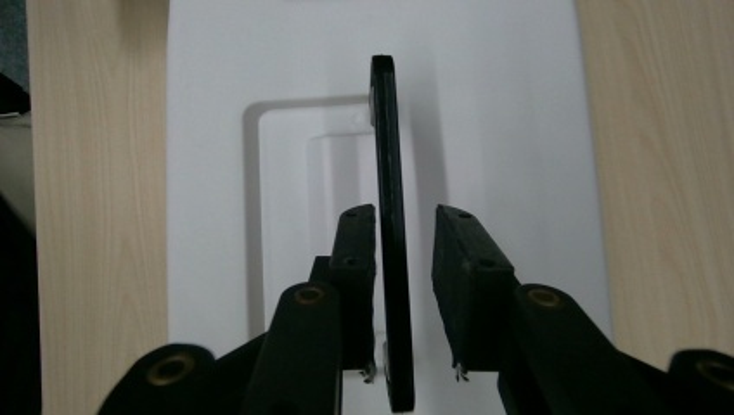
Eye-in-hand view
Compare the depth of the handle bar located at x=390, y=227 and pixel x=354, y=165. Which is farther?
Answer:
Pixel x=354, y=165 is further.
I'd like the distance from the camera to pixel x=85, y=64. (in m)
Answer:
Roughly 0.305 m from the viewpoint.
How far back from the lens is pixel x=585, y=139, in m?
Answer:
The depth is 0.145 m.
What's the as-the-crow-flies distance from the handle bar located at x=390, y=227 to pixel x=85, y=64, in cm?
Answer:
~34.1 cm
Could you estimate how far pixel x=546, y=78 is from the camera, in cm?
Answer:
That's 14.6 cm.
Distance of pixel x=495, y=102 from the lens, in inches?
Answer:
The camera is 5.5 in from pixel x=495, y=102.
